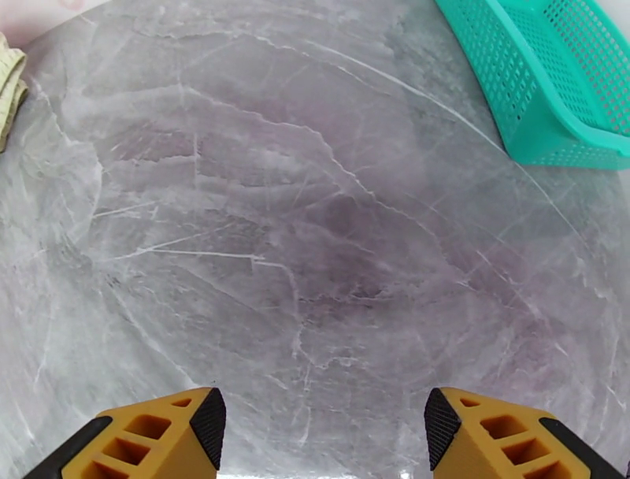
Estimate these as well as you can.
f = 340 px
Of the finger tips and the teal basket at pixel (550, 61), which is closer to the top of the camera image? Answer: the teal basket at pixel (550, 61)
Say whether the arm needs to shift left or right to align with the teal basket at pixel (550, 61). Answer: right
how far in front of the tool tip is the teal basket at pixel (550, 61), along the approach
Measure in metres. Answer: 0.304 m
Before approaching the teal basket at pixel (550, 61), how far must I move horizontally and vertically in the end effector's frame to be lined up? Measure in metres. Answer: 0.283 m right, 0.153 m up
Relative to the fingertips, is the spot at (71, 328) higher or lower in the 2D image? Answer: higher
